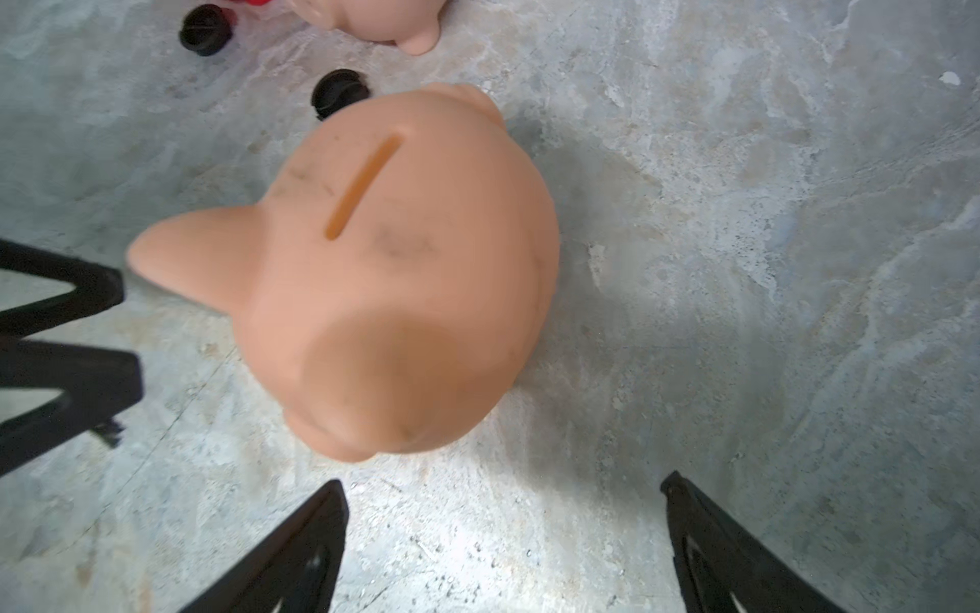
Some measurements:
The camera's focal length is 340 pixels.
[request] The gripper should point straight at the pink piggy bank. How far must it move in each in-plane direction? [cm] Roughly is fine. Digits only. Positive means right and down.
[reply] -5, -13
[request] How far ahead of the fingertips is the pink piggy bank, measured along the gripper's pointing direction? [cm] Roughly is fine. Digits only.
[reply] 17
